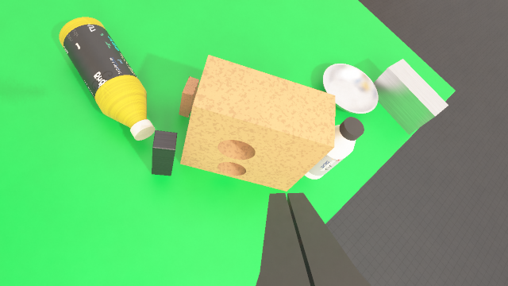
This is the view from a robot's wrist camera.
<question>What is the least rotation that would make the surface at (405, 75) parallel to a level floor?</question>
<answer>0 deg</answer>
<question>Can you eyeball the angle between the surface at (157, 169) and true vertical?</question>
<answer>0 deg</answer>
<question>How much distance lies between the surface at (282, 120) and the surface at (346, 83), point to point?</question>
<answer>33.5 centimetres</answer>
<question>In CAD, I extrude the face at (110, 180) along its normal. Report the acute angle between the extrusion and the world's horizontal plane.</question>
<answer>90 deg</answer>
